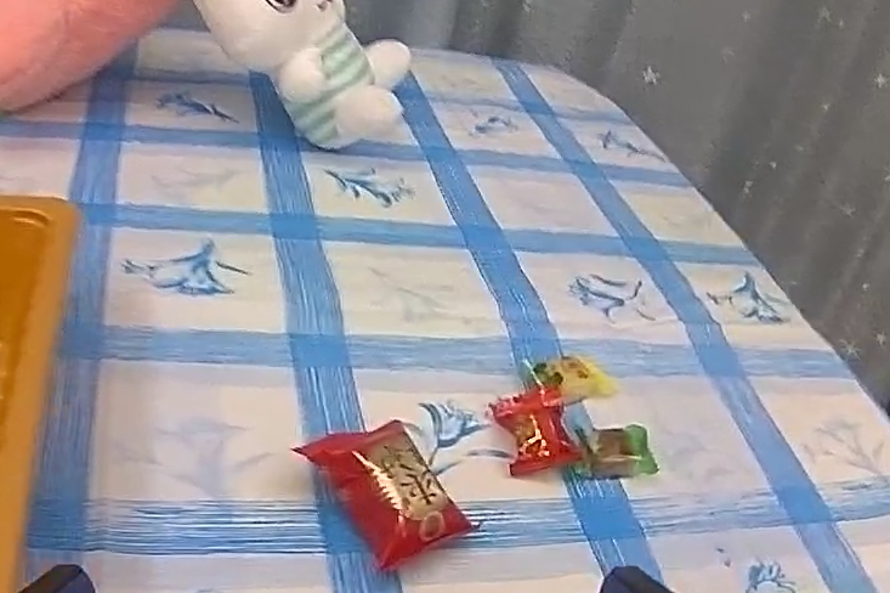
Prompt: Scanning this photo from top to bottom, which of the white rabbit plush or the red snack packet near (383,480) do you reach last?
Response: the red snack packet

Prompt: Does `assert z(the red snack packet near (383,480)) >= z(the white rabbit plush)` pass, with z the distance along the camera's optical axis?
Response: no

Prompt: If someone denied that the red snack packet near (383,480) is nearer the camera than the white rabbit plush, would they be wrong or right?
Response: wrong

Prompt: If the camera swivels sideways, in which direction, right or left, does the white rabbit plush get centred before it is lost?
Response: left

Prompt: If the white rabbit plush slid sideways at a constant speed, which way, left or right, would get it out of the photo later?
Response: right

